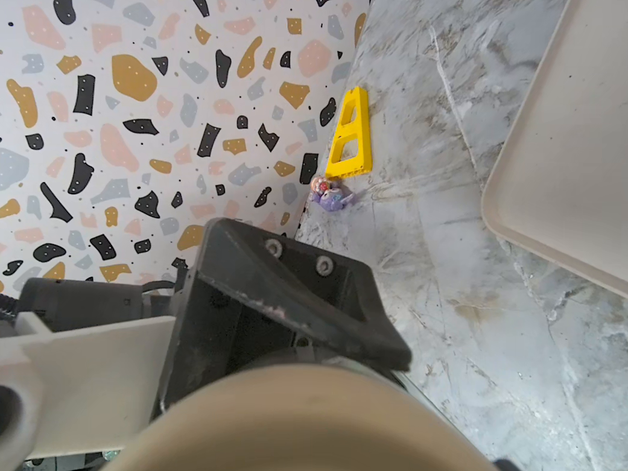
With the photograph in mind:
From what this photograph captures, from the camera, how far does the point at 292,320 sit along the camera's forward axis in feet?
0.39

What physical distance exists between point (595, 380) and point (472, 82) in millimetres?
299

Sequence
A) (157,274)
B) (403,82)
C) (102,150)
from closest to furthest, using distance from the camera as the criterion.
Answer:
1. (403,82)
2. (102,150)
3. (157,274)

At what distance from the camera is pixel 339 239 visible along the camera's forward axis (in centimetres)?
61.1

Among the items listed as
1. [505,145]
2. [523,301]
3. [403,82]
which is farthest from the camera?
[403,82]

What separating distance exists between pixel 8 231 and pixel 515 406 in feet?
2.27

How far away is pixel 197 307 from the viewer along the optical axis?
0.471ft

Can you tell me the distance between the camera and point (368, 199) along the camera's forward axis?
56.9 centimetres

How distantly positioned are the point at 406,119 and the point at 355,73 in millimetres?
163

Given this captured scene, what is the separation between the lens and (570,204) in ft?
1.12

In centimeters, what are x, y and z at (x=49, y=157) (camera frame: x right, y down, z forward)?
(-38.8, -10.6, 58.8)

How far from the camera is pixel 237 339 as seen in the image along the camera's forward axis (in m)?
0.15

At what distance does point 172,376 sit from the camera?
0.468ft

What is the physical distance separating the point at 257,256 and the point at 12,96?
1.974 ft

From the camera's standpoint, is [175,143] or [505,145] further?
[175,143]

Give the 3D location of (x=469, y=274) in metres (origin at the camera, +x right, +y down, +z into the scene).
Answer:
(0.157, 0.037, 0.415)

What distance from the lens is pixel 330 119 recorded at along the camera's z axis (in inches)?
30.19

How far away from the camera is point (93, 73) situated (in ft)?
1.91

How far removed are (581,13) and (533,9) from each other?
0.176ft

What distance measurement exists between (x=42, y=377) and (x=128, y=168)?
1.875 ft

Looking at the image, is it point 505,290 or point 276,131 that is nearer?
point 505,290

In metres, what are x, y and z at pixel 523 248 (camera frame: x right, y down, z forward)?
(0.190, 0.012, 0.372)
